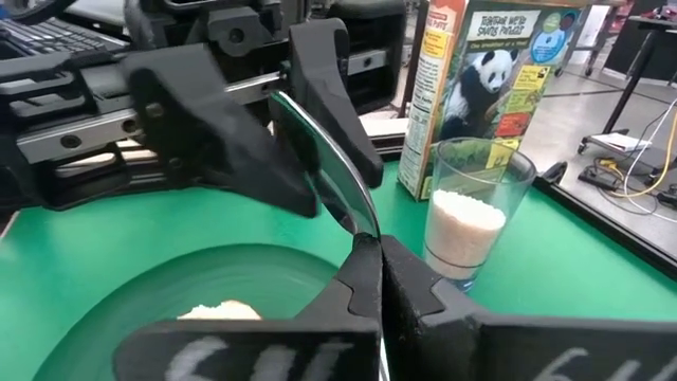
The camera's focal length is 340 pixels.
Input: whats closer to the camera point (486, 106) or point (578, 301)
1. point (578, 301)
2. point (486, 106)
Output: 1
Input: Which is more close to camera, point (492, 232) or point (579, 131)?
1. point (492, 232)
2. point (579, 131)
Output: 1
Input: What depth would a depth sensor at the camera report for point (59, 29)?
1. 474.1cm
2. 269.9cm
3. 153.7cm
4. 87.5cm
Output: 4
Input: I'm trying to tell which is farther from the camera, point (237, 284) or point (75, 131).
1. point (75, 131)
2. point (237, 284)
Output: 2
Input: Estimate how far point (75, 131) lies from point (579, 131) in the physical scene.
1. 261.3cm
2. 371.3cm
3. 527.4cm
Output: 2
